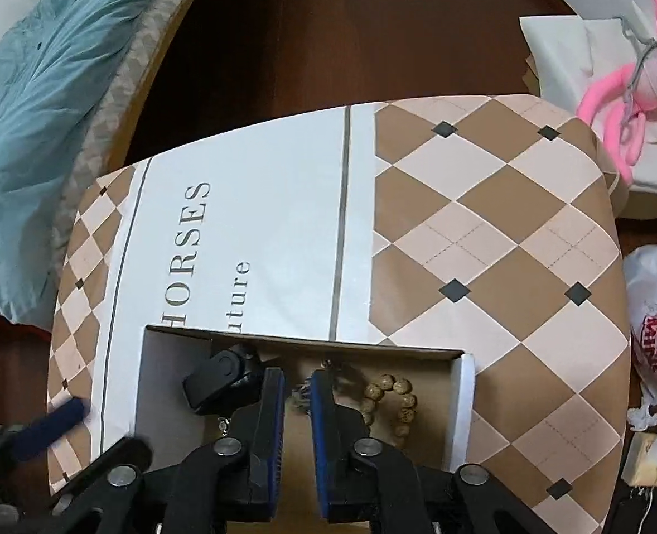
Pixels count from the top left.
Query: Given 40 centimetres, is pixel (508, 65) nearer the camera than that?
Result: No
Query: What is the range offset of pixel (270, 269) behind the open cardboard box at (459, 393)?
Result: Around 12.4 centimetres
Query: How far away does the table at (493, 248) sit from the point where this was shot?
Result: Around 19.9 centimetres
Query: Pixel (102, 444) or the teal duvet at (20, 136), which one's closer?
Result: Pixel (102, 444)
Query: With pixel (356, 254) as zero, what's the depth of pixel (44, 72)?
Result: Around 14.1 centimetres
Query: depth of pixel (515, 264)
Result: Around 19.1 centimetres
Query: Depth reading at pixel (449, 521)?
Result: Around 5.7 centimetres
